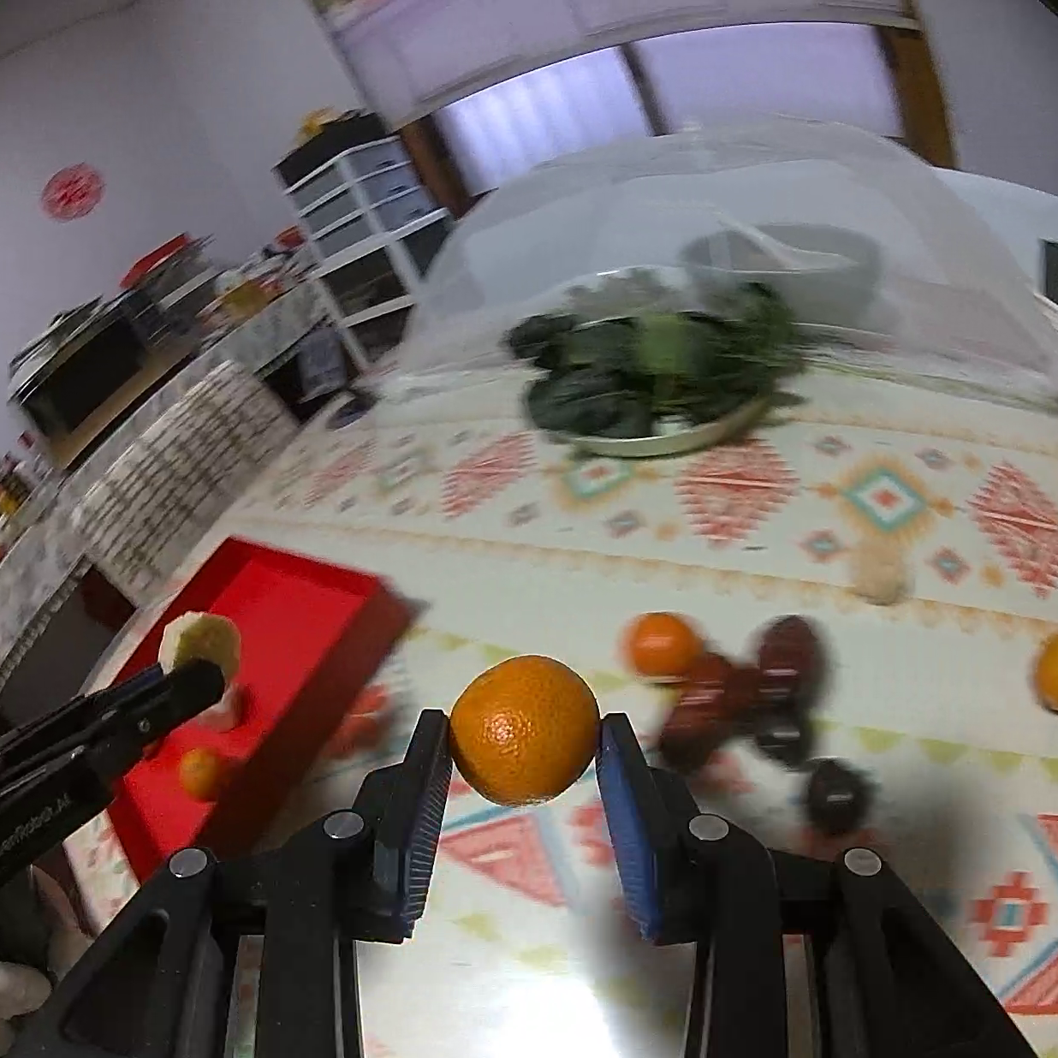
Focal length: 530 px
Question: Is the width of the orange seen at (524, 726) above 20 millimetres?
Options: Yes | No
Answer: Yes

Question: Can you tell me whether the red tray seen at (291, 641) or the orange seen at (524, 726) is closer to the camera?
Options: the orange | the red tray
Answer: the orange

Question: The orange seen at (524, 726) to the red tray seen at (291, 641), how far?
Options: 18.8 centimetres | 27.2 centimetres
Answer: 27.2 centimetres

